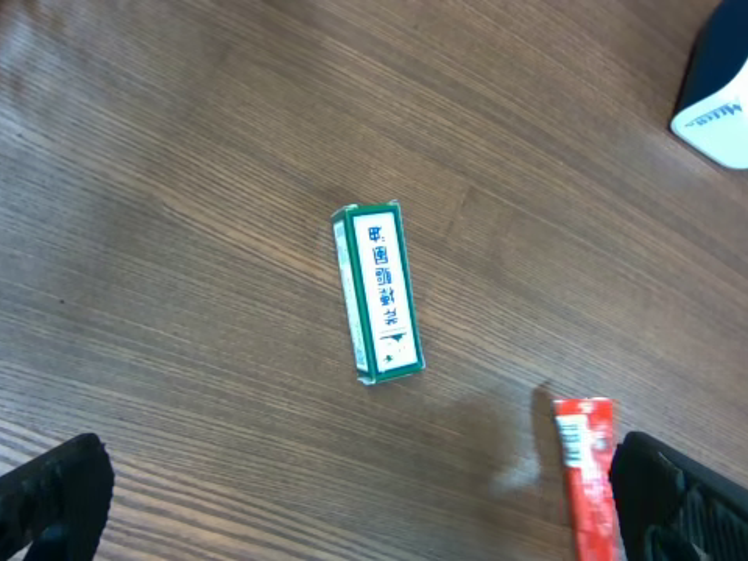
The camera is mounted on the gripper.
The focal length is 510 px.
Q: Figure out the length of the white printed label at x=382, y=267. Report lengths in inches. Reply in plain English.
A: Judging from the image, the white printed label at x=382, y=267 is about 3.3 inches long.
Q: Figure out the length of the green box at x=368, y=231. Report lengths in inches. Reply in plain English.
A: Judging from the image, the green box at x=368, y=231 is about 3.7 inches long.
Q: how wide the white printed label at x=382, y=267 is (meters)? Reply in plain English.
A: The white printed label at x=382, y=267 has a width of 0.023 meters.
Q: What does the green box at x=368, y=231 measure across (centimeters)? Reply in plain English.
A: The green box at x=368, y=231 measures 3.6 centimeters across.
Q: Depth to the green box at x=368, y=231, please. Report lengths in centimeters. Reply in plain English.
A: The camera sees the green box at x=368, y=231 at a depth of 27.0 centimeters.
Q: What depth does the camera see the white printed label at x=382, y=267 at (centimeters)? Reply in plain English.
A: Measured from the camera, the white printed label at x=382, y=267 is 27.2 centimeters away.
